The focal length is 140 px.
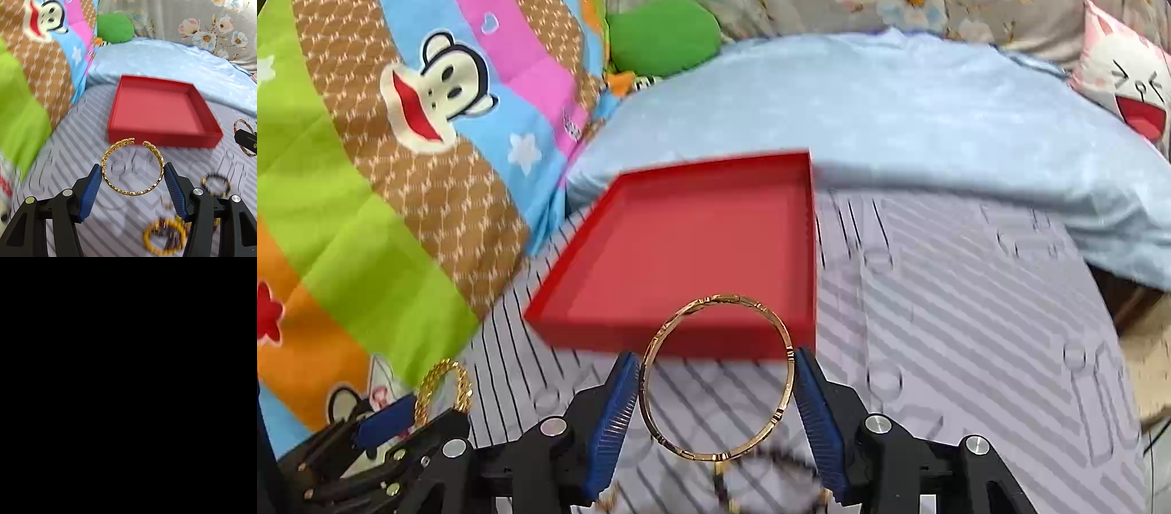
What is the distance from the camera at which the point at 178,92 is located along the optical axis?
43.2 centimetres

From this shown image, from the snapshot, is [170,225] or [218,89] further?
[218,89]

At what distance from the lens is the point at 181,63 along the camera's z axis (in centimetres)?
60.1

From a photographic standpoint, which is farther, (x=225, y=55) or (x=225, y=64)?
(x=225, y=55)

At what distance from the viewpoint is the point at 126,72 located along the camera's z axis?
17.48 inches

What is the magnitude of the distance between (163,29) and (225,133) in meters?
1.005

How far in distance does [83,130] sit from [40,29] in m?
0.313

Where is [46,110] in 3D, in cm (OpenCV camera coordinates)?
(-18.2, -3.9, 26.1)

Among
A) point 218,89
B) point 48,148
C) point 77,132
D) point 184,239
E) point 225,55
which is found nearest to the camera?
point 184,239

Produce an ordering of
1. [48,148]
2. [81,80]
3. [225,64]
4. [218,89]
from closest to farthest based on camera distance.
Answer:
[48,148]
[81,80]
[218,89]
[225,64]

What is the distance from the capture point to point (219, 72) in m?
0.629

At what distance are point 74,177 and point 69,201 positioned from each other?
168 millimetres

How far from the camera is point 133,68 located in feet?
1.551

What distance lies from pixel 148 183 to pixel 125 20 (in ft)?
3.677

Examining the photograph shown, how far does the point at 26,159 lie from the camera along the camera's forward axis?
8.47 inches

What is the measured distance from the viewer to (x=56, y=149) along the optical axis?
0.829 feet

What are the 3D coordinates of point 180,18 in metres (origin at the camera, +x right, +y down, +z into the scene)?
(0.408, -0.872, 0.762)

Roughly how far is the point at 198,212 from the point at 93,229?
17.4 cm

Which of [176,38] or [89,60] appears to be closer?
[89,60]

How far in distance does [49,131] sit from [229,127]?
48.9 cm

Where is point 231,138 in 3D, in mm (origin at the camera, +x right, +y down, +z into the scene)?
(285, 28, 300)

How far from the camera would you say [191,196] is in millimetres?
67

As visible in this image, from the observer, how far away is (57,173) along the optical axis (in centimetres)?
21.6
